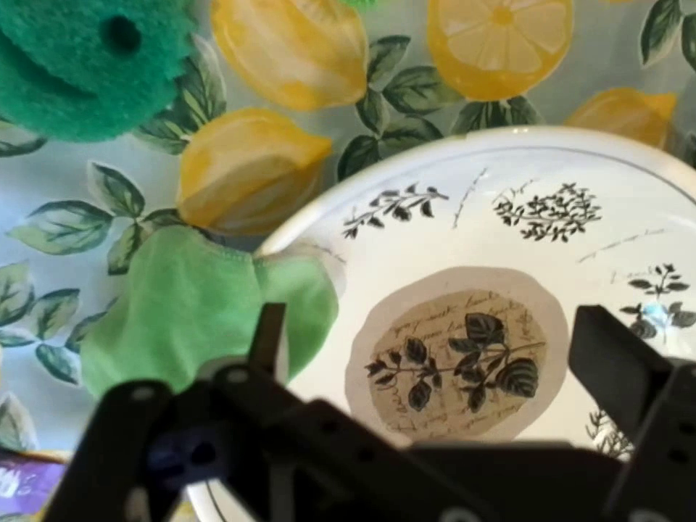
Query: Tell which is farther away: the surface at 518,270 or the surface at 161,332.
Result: surface at 518,270
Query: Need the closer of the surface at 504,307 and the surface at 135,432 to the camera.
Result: surface at 135,432
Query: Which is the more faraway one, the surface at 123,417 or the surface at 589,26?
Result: surface at 589,26
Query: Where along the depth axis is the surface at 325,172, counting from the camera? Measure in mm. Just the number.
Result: 293
